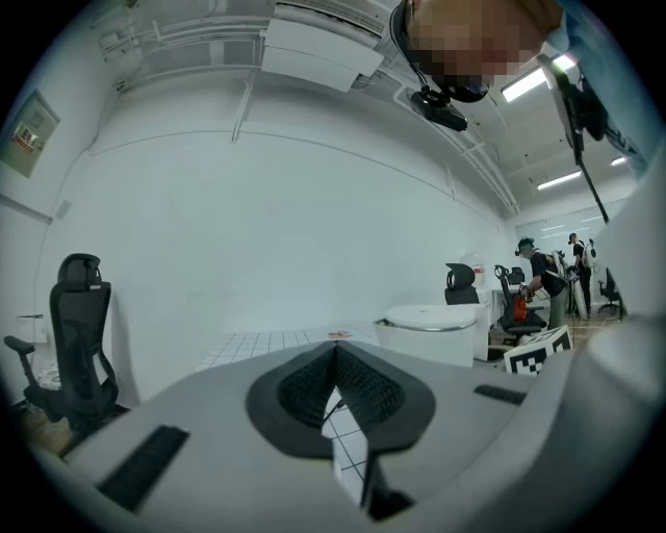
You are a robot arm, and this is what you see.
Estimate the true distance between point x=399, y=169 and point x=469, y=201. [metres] approximately 1.715 metres
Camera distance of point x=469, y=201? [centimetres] approximately 198.6 centimetres
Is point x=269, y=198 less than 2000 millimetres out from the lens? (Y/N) Y
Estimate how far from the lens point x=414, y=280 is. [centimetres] approximately 126.3 centimetres
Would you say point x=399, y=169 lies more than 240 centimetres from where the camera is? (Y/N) N
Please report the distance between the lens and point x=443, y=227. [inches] approximately 60.7 inches
